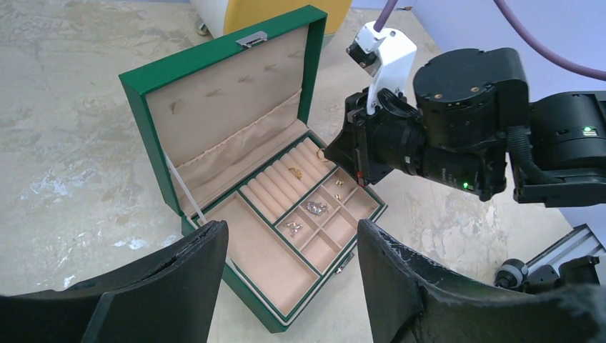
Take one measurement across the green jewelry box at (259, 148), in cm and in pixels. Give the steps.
True size ~ 28.7 cm
Opposite edges: (220, 38), (313, 297)
Apparent size = sqrt((313 - 220)**2 + (297 - 38)**2) = 275 px
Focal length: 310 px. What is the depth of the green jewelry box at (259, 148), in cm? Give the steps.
Distance = focal length * true size / apparent size = 310 * 28.7 / 275 = 32.4 cm
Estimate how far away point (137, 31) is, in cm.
52.2
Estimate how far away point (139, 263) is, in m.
0.090
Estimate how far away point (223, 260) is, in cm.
13.8
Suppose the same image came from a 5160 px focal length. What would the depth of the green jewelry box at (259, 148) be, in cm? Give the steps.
Distance = focal length * true size / apparent size = 5160 * 28.7 / 275 = 538.5 cm
